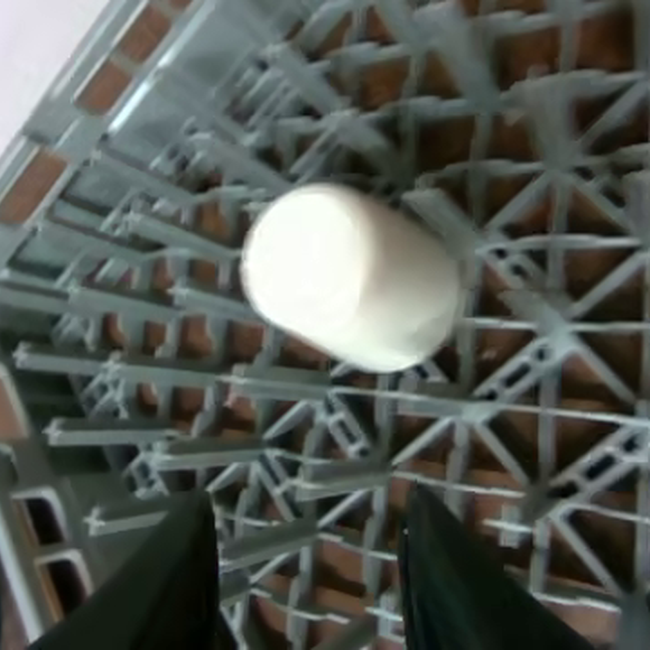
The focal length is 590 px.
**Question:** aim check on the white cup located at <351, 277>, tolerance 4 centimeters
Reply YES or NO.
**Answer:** YES

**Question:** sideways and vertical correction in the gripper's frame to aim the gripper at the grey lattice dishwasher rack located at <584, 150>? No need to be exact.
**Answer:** 13 centimeters to the right / 3 centimeters up

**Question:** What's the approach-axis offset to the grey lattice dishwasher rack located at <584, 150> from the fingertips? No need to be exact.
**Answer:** 20 centimeters

